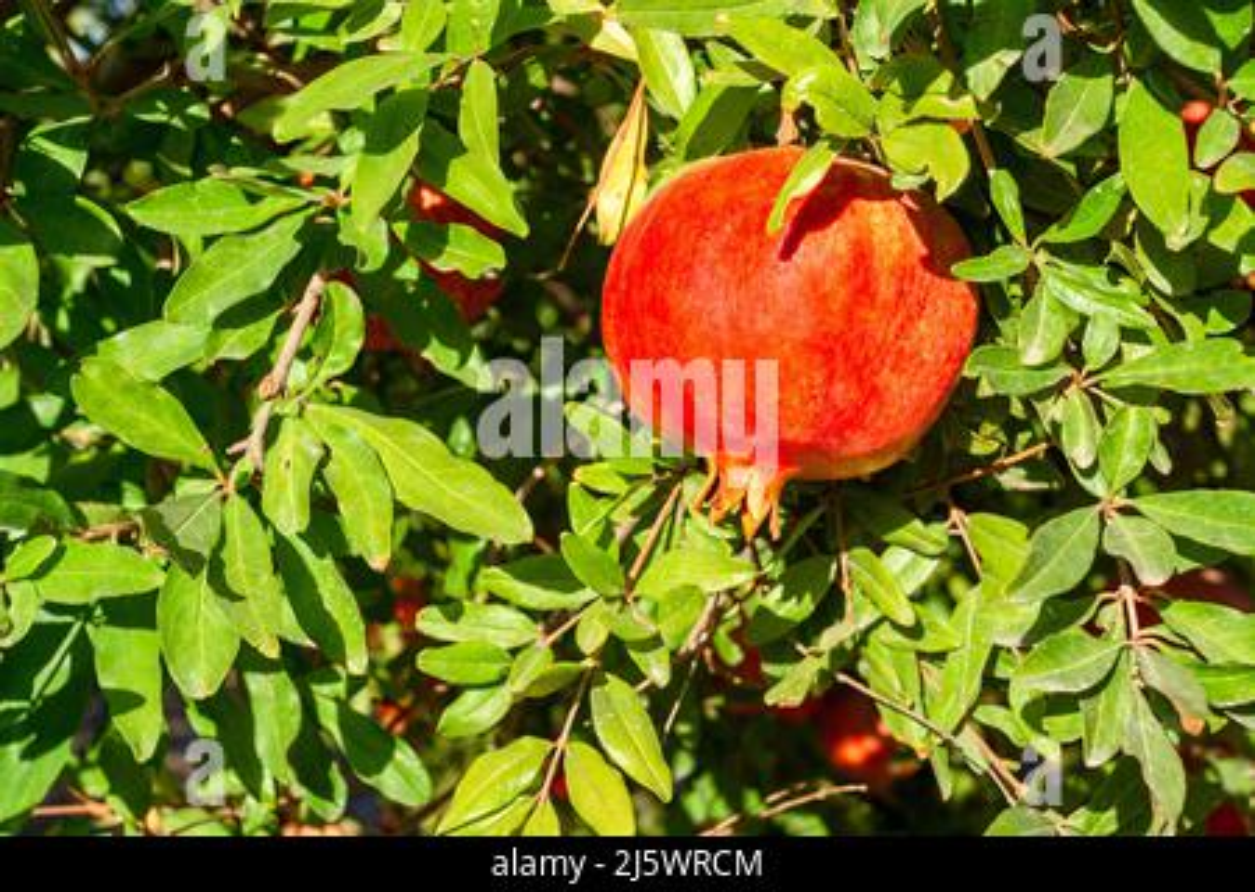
the ripe pomegranate @ (793, 319) z distance from camera (cm): 64
the green leaf @ (436, 478) observed depth (cm): 69
sensor-to-brown branch @ (280, 372) distance (cm): 69
the brown branch @ (280, 372) / the green leaf @ (436, 478) distance (cm): 5
